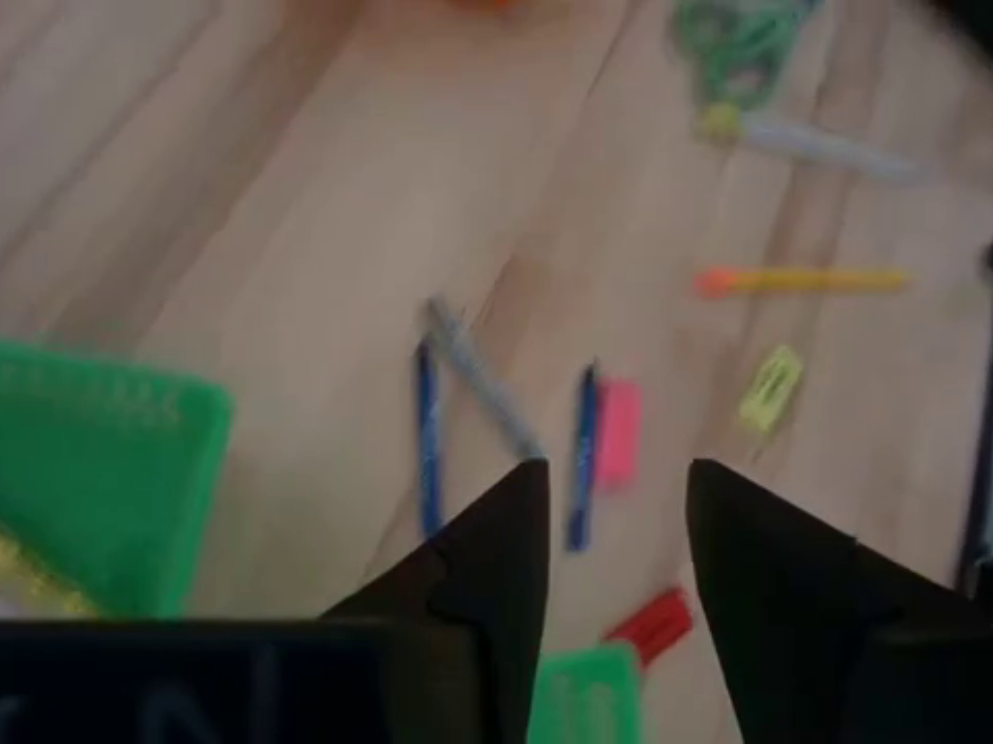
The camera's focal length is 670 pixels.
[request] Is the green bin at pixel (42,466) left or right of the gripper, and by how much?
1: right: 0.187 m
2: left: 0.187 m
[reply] 2
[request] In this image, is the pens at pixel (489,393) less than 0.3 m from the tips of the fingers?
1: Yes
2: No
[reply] 1
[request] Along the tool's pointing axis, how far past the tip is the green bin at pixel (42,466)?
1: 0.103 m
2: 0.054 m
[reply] 1
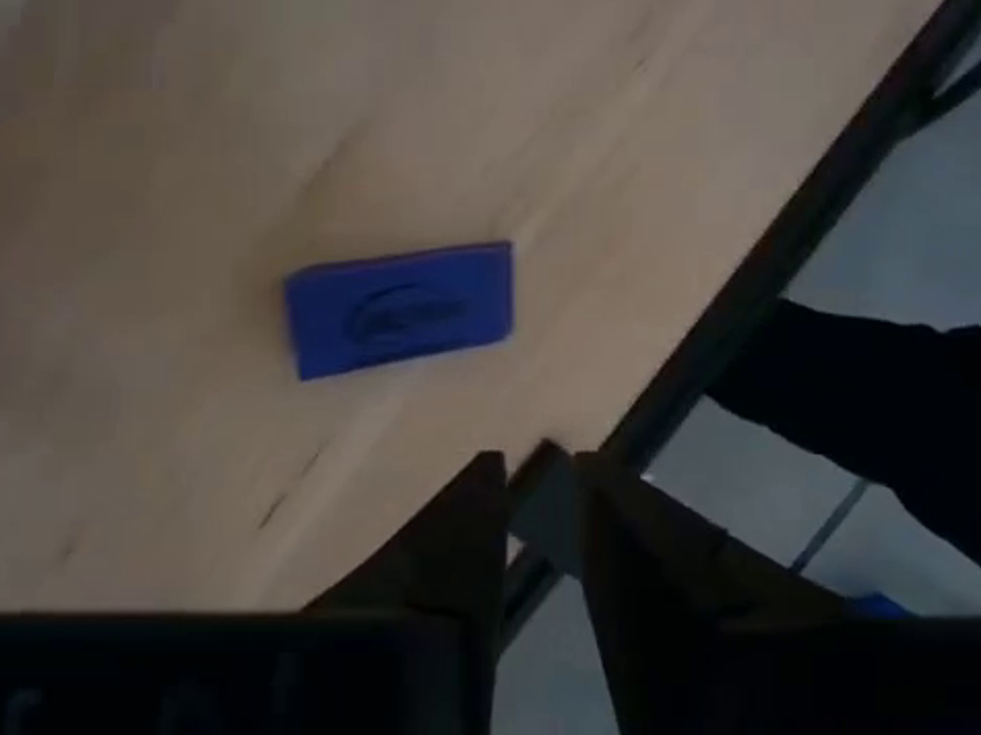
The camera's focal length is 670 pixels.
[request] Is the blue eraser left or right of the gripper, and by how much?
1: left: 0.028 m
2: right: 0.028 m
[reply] 1
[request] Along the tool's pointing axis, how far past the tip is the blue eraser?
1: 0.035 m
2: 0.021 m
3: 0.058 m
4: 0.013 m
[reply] 1
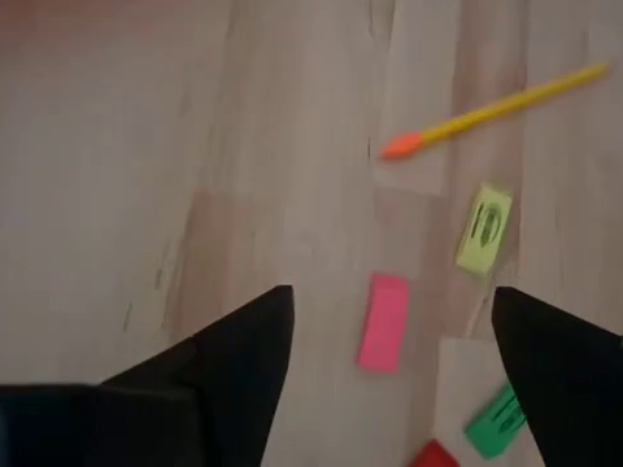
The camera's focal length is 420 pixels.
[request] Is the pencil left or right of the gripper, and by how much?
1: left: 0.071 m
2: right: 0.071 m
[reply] 2
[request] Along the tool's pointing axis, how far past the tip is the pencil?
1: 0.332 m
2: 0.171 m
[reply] 2
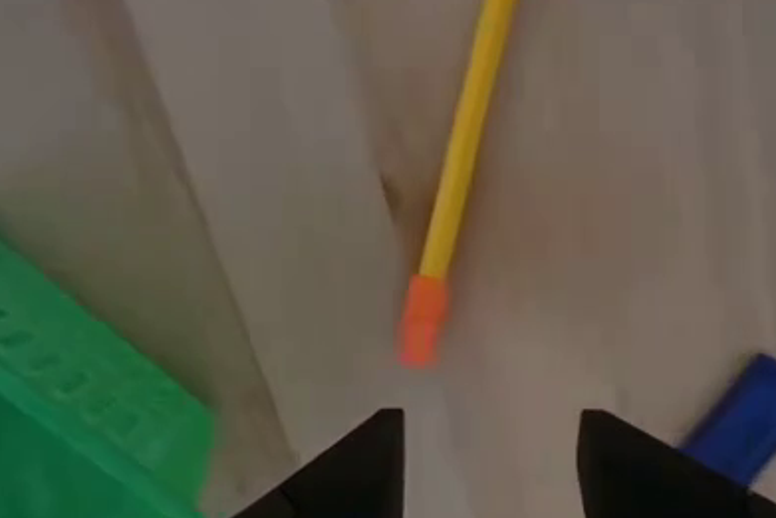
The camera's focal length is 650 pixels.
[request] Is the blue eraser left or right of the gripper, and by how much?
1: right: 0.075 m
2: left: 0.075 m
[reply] 1
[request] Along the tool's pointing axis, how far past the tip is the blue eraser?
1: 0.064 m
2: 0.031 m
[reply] 1
